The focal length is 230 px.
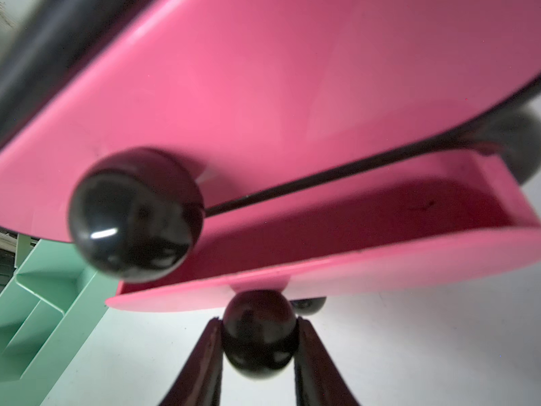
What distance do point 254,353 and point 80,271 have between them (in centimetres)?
34.3

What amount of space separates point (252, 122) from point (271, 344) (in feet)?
0.229

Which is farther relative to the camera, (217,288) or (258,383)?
(258,383)

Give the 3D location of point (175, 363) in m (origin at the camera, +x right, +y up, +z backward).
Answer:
(-0.091, -0.142, -0.210)

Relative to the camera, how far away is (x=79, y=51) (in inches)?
1.47

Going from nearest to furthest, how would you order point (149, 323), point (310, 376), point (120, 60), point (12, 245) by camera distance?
point (120, 60) → point (310, 376) → point (149, 323) → point (12, 245)

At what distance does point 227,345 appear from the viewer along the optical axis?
82mm

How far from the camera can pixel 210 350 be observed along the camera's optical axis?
75 mm

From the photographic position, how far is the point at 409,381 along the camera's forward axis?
0.444ft

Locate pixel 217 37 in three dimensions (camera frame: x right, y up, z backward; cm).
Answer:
(-0.9, 2.5, -3.6)

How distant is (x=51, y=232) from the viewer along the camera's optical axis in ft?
0.294

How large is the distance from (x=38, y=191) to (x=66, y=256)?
0.990ft

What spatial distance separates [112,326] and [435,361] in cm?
32.3

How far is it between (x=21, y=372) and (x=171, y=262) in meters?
0.380

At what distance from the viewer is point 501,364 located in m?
0.125

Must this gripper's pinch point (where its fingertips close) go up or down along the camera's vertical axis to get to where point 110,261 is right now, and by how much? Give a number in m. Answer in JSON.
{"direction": "up", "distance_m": 0.039}

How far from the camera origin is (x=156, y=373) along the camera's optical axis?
21.4 centimetres

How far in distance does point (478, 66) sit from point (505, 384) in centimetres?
15.5

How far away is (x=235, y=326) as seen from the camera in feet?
0.271

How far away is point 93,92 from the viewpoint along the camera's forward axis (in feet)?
0.134

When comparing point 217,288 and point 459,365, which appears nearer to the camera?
point 217,288

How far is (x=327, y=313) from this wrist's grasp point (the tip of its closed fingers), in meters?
0.088

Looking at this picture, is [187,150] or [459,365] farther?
[459,365]

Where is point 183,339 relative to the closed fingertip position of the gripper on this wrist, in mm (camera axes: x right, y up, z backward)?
(-79, -74, -120)

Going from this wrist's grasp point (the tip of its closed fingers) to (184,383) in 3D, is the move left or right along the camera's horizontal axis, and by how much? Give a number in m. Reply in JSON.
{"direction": "left", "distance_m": 0.018}

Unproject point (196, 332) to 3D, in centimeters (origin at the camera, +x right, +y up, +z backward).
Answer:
(-7.1, -11.5, -21.2)

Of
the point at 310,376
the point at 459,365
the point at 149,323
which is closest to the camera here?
the point at 310,376
